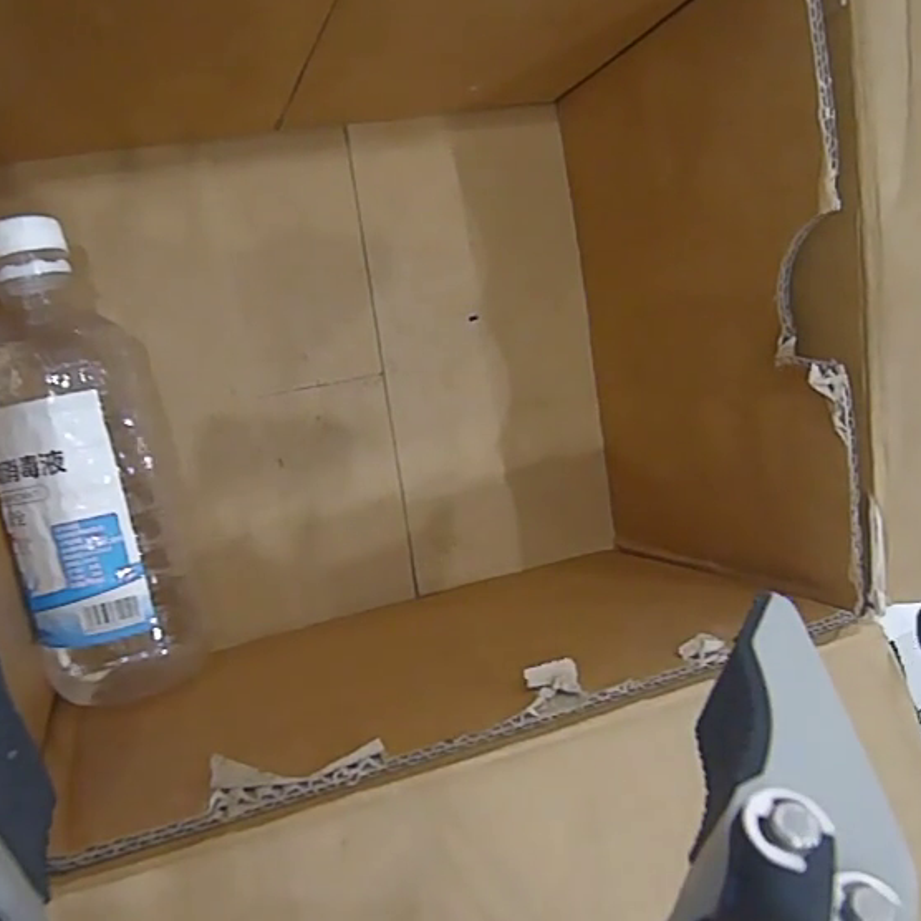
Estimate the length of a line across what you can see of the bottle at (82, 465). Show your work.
Real span ≈ 18.7 cm
Opposite edges: (19, 216), (141, 696)
Span in the image = √((141 − 19)² + (696 − 216)²) = 495 px
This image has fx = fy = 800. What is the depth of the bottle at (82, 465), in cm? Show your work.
Depth = focal length × real span / span in the image = 800 × 18.7 / 495 = 30.2 cm
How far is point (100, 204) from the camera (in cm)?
33.2
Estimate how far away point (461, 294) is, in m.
0.378
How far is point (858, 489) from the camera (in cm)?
27.0
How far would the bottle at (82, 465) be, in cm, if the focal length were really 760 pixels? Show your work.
Depth = focal length × real span / span in the image = 760 × 18.7 / 495 = 28.7 cm
